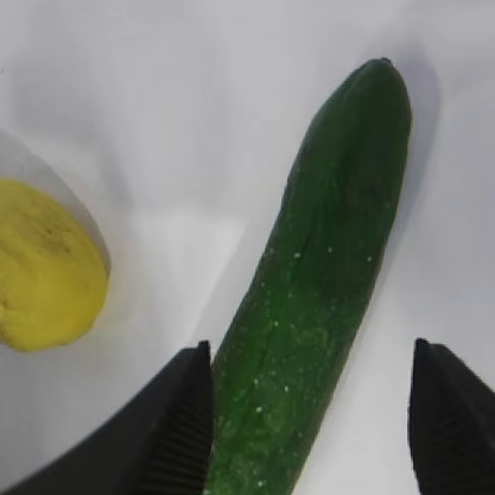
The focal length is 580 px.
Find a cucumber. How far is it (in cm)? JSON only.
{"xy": [283, 350], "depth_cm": 17.0}
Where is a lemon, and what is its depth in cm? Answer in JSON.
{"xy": [14, 258], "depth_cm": 18.7}
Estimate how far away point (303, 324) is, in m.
0.170
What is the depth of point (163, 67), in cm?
22.4
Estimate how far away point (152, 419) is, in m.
0.088
